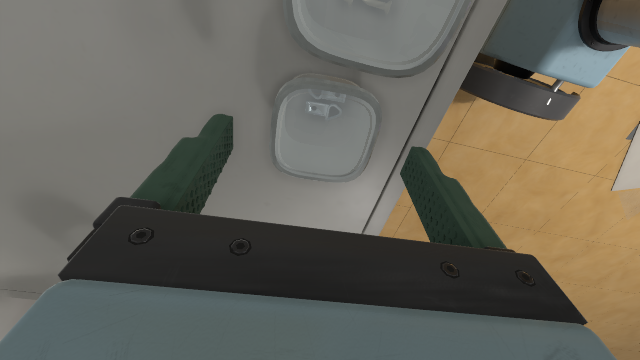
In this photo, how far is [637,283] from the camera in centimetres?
178.9

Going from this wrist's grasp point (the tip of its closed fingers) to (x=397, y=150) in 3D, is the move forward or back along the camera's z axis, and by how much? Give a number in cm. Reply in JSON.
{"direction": "forward", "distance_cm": 6.0}

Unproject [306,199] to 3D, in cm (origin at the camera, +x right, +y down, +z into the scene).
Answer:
(-1.2, 1.8, 24.0)

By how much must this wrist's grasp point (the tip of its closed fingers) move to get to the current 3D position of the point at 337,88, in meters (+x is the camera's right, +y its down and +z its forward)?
(0.008, -0.030, -0.009)

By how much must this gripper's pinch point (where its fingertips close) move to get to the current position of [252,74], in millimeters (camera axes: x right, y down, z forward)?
(-47, -51, 24)

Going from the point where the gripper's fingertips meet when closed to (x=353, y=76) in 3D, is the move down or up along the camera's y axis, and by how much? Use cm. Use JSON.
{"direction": "up", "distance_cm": 5.1}

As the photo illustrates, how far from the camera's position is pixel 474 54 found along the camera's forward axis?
17.3 centimetres

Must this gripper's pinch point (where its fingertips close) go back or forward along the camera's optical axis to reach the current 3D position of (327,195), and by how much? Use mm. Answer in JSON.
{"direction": "forward", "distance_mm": 86}

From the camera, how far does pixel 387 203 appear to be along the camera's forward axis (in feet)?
0.810

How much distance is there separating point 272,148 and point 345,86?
5.7 centimetres

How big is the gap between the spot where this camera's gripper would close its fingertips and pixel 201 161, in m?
0.069

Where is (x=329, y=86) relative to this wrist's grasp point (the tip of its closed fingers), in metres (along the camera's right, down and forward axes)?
(0.004, -0.031, -0.009)

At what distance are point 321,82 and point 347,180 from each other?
0.067 metres

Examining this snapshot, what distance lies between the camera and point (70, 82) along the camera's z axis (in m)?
0.177

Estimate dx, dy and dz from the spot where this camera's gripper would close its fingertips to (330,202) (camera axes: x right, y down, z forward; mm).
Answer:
(8, 40, 91)

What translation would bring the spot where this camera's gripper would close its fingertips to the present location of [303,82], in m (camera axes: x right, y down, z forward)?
(-0.010, -0.033, -0.010)

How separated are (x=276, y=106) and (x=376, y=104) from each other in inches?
2.20

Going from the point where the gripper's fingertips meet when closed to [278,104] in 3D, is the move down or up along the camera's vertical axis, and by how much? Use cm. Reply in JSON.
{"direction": "up", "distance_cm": 2.3}

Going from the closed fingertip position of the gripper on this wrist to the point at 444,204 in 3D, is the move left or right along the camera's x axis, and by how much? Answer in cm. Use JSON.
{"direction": "right", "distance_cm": 5.1}

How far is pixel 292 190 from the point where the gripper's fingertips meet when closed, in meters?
0.091
